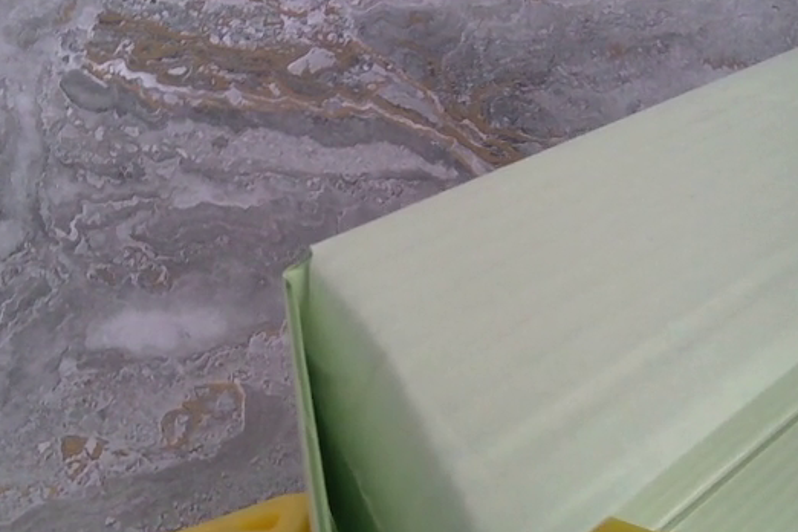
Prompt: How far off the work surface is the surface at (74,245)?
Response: 0.0 centimetres

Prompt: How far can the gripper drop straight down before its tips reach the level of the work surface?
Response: 6.7 centimetres

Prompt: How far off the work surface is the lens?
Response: 16.1 centimetres

